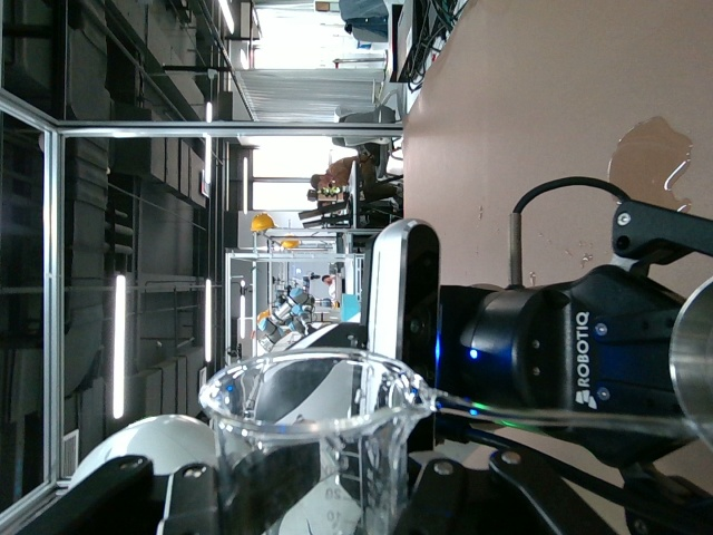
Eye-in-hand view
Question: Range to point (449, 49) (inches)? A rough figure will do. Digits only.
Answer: 37

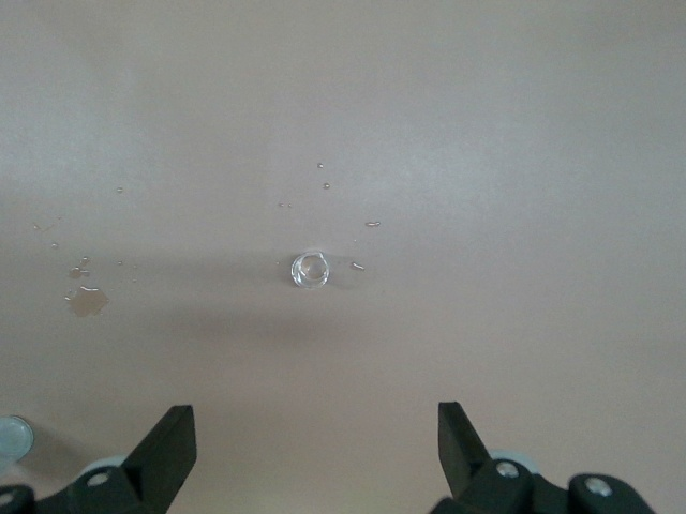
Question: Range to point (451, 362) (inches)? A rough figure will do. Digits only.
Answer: 25

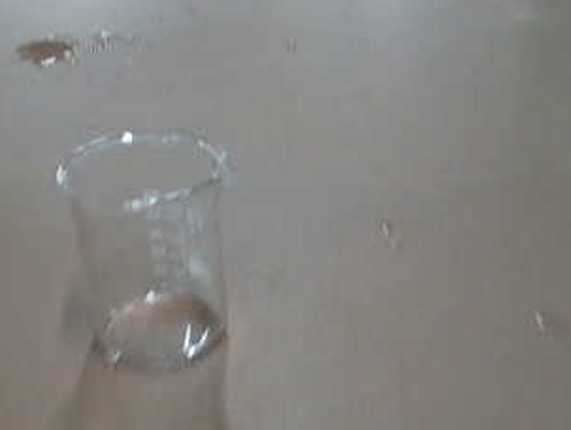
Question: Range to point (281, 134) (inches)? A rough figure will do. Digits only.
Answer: 15

